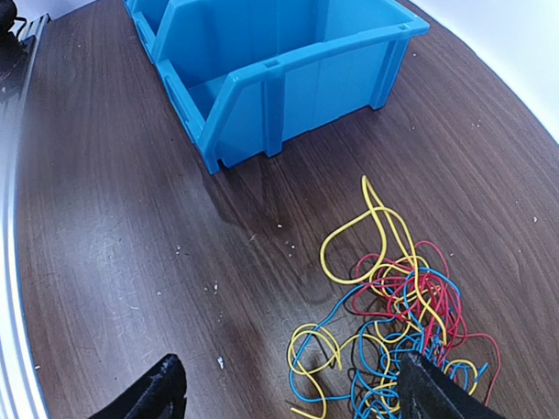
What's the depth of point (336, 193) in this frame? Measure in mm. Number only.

283

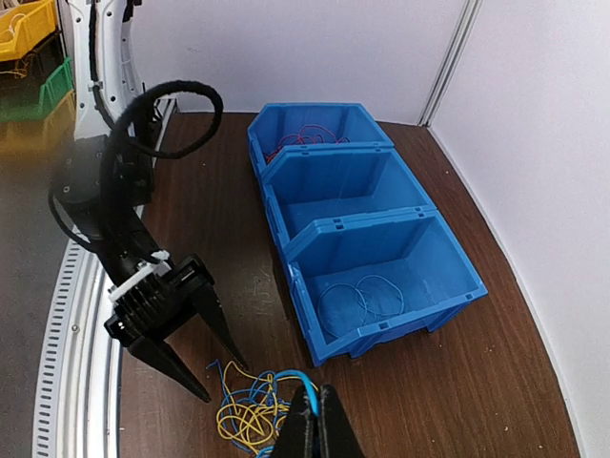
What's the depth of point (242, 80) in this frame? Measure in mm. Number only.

754

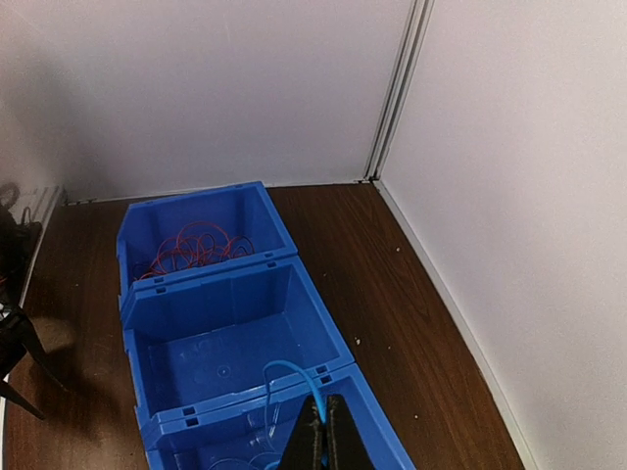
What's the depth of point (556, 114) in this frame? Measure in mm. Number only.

325

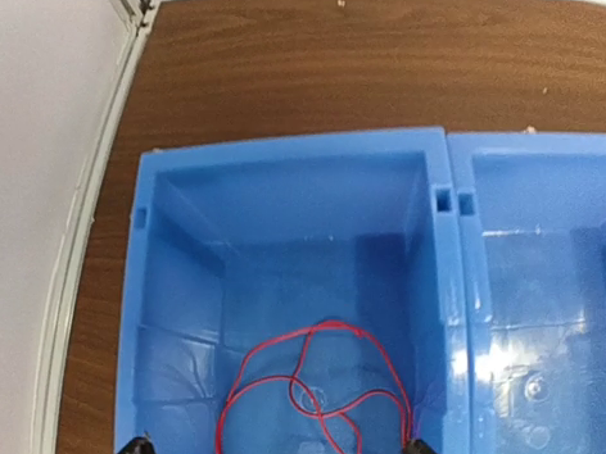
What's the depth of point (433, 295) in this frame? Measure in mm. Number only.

185

